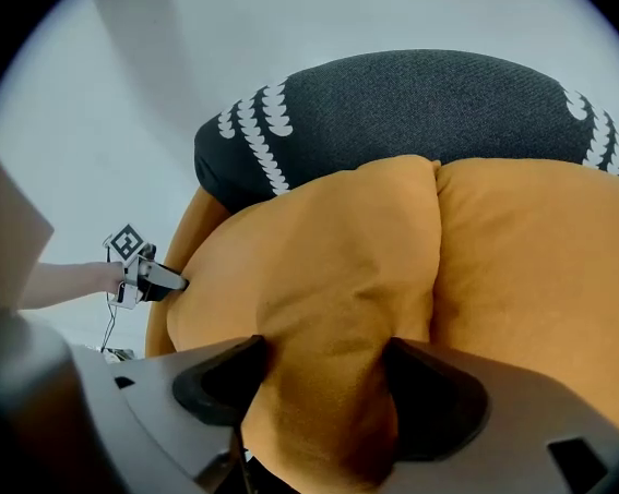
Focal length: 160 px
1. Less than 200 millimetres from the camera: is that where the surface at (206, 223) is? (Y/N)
N
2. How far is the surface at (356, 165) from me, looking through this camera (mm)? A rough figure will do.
Around 243 millimetres
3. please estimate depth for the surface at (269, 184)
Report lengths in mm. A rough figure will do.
Around 366 millimetres
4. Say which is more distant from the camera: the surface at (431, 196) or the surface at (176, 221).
The surface at (176, 221)
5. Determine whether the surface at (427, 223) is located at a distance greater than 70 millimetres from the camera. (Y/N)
Y
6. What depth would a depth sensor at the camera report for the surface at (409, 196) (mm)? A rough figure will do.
Around 128 millimetres
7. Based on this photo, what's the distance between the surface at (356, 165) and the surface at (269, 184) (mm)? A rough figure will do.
Around 208 millimetres
